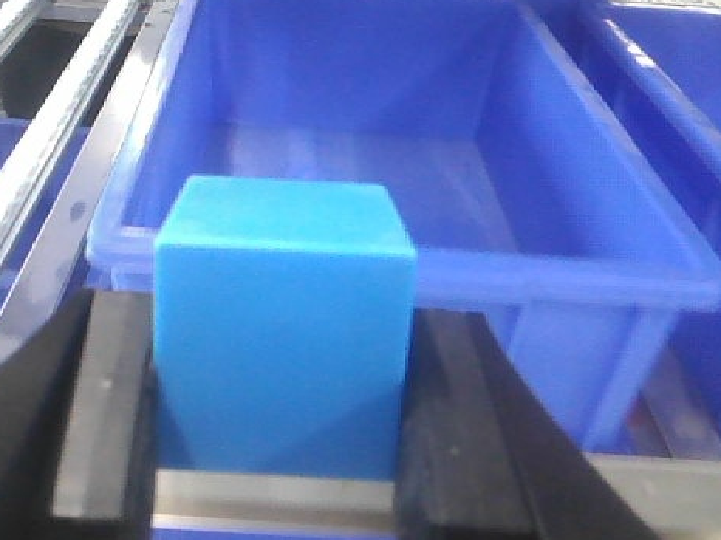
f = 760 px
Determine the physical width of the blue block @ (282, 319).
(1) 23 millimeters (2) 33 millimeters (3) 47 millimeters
(2)
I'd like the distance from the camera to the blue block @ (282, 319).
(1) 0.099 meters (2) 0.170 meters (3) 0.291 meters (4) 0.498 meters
(1)
